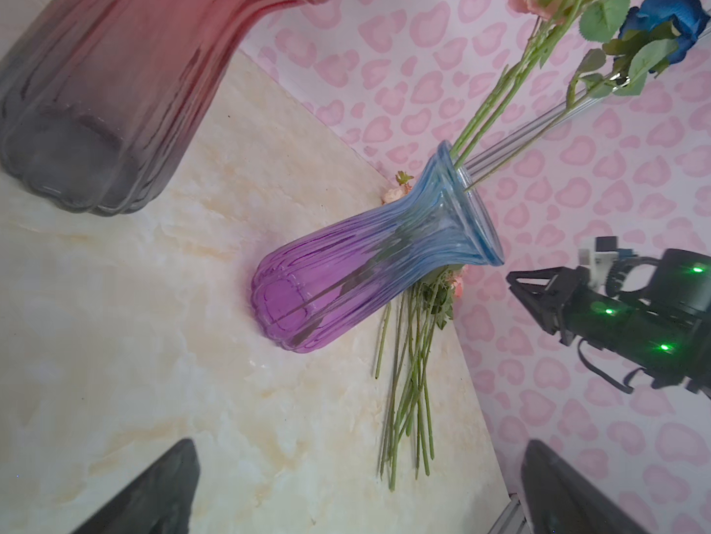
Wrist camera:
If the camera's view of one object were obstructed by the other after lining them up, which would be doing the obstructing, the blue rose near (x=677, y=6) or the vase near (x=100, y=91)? The vase.
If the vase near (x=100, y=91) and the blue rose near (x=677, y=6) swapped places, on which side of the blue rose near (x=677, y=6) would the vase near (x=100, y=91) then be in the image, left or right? Right.
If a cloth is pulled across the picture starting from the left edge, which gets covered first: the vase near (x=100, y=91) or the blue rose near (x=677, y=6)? The vase.
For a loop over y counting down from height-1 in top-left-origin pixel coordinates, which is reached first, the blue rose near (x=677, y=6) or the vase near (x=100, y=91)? The vase.
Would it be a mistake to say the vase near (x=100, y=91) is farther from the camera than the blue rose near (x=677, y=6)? Yes.
